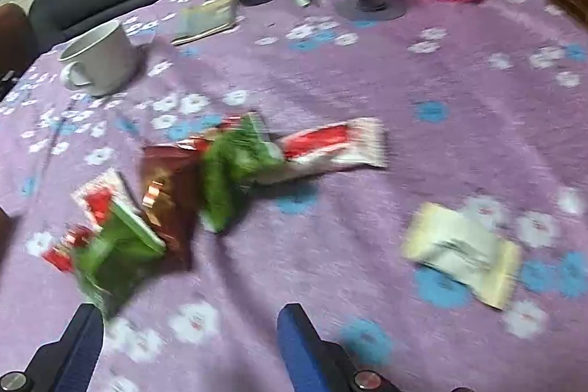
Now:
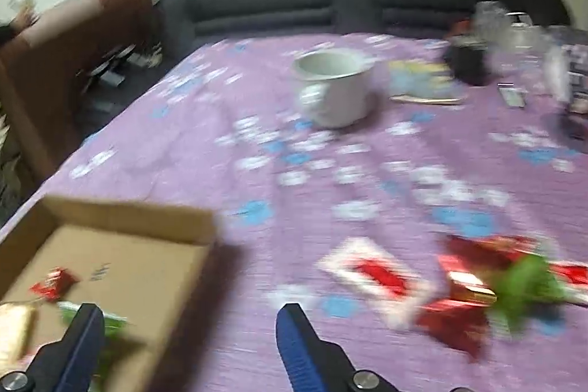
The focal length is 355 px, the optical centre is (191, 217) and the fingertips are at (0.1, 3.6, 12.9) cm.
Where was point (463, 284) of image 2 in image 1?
[148, 190]
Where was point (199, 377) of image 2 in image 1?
out of view
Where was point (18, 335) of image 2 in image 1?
out of view
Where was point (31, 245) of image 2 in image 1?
out of view
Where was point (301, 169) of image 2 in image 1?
[70, 136]
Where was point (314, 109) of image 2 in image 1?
[77, 83]
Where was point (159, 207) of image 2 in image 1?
out of view
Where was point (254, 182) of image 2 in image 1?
[36, 161]
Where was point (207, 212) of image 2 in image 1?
out of view
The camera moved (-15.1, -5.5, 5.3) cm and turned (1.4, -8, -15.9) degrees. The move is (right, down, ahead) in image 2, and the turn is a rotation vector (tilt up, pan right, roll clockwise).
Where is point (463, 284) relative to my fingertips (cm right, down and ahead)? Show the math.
In image 1: (148, 190)
Lens distortion: too large to triangulate
Estimated depth ≈ 15.6 cm
Right of the camera ≈ 15.6 cm
Down from the camera ≈ 3.8 cm
From the fingertips = (right, down, depth) − fingertips = (15.6, 3.8, 15.6) − (0.1, 3.6, 12.9) = (15.5, 0.2, 2.7) cm
If I closed now, would that point be between the fingertips? no
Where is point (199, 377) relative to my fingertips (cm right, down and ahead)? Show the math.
In image 1: out of view, so can't triangulate
Estimated depth ≈ 20.3 cm
Right of the camera ≈ 0.5 cm
Down from the camera ≈ 9.9 cm
From the fingertips = (right, down, depth) − fingertips = (0.5, 9.9, 20.3) − (0.1, 3.6, 12.9) = (0.4, 6.3, 7.4) cm
If I closed now, would that point be between the fingertips? no
